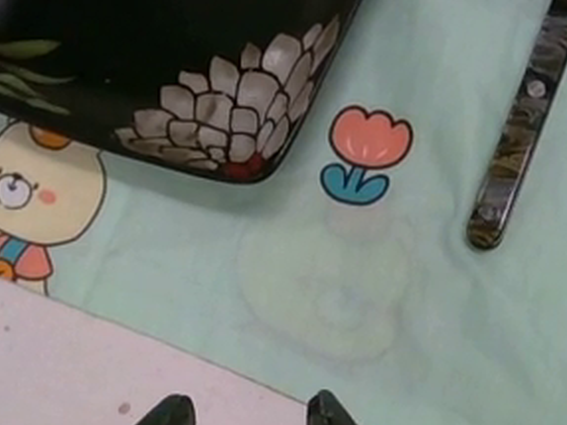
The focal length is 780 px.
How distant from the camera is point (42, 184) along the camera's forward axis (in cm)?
34.8

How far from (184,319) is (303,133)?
8.6 centimetres

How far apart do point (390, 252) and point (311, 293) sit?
1.30 inches

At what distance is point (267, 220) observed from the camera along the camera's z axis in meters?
0.30

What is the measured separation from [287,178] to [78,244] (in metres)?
0.10

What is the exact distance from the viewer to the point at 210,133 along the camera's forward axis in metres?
0.30

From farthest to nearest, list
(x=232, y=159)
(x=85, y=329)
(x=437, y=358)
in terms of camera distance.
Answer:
(x=85, y=329) → (x=232, y=159) → (x=437, y=358)

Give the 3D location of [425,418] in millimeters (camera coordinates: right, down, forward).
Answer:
(49, 71, 265)

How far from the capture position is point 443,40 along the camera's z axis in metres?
0.30

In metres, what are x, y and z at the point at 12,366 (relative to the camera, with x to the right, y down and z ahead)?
(-0.117, 0.066, 0.330)

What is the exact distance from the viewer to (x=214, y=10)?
1.080 ft

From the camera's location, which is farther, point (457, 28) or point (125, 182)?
point (125, 182)

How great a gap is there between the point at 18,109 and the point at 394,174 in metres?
0.16

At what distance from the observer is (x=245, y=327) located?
29.7cm

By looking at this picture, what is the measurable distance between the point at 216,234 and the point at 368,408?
9.2 centimetres

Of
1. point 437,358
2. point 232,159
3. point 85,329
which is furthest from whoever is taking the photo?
point 85,329

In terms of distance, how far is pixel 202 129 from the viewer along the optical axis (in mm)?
307

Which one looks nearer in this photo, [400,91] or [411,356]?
[411,356]

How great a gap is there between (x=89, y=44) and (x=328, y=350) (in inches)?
6.71

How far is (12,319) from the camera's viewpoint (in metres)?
0.34

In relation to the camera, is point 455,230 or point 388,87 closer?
point 455,230

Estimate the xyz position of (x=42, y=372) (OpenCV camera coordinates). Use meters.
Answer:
(-0.102, 0.068, 0.324)

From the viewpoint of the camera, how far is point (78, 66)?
34.5cm
